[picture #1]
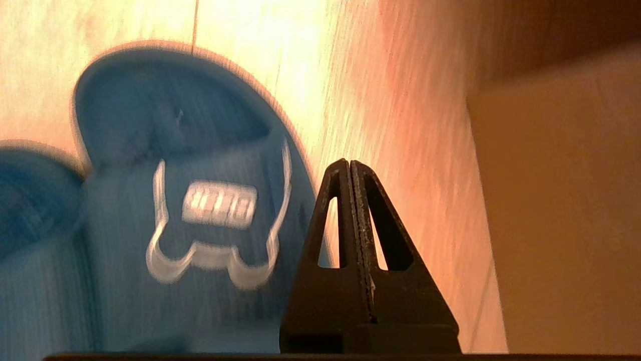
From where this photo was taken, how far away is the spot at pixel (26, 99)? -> 19.4 cm
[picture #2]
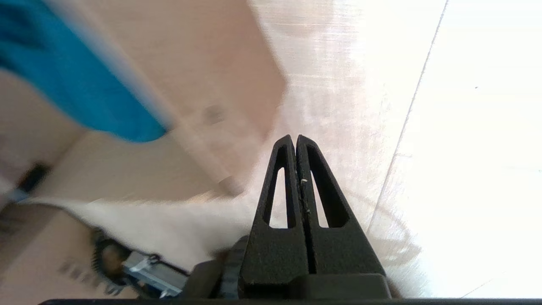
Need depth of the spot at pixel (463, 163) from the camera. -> 26.5 cm
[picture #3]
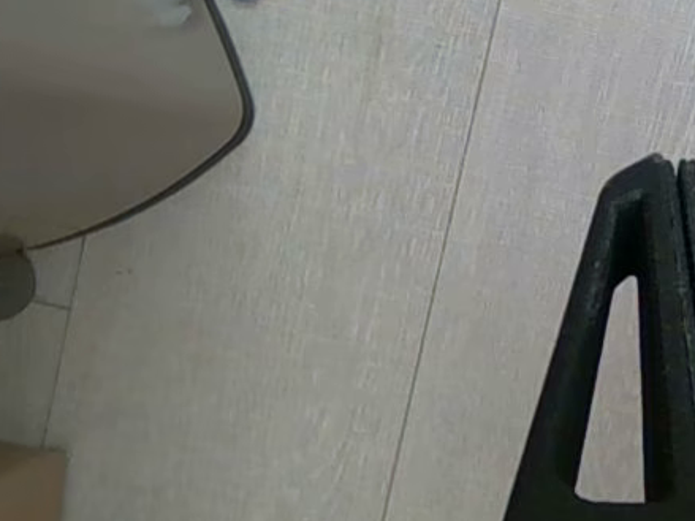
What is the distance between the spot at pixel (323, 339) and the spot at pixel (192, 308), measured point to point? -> 8.0 cm
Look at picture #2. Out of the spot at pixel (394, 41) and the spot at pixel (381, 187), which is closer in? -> the spot at pixel (394, 41)
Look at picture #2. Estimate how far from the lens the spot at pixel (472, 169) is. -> 26.7 cm
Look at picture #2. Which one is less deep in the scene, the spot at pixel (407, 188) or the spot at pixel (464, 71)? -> the spot at pixel (464, 71)
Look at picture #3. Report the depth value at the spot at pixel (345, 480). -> 63.4 cm
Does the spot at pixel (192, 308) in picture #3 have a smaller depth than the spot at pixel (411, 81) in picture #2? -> no
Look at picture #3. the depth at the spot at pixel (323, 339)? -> 62.8 cm
